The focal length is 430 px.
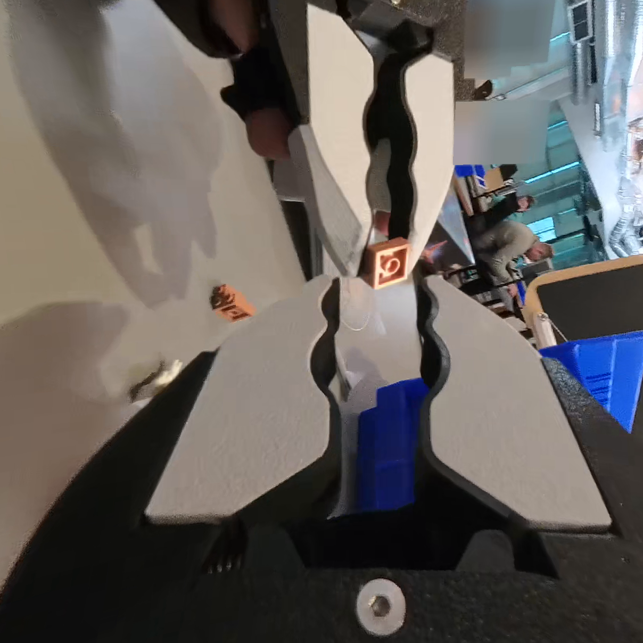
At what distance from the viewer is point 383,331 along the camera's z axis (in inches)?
18.27

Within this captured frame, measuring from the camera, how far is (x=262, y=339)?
10.1 centimetres

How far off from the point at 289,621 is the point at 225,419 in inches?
1.48

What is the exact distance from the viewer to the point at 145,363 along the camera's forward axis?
8.12 inches

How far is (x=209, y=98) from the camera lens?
30.9 cm

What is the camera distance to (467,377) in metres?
0.086

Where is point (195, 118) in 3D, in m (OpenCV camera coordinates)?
(-0.078, -0.131, 0.286)

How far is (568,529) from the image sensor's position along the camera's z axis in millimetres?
59

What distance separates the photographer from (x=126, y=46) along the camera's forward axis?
0.252m

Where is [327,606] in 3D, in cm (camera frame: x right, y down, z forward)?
(0.1, 3.3, 5.1)

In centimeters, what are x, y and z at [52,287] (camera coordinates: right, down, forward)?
(-10.1, -1.4, 18.1)

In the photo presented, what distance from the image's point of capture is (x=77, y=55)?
8.68 inches

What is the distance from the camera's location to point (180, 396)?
0.088m
